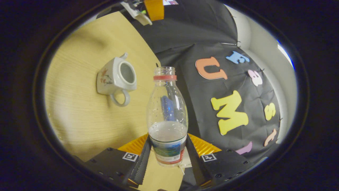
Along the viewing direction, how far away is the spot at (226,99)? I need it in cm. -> 62.5 centimeters or so.
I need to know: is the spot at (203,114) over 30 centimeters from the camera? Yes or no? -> yes
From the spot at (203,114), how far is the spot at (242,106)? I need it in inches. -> Straight line: 15.5 inches.
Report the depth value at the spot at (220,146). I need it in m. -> Approximately 0.525 meters.
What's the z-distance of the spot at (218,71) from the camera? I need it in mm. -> Depth: 641 millimeters.
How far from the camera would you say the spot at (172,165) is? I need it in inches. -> Somewhere near 4.7 inches.
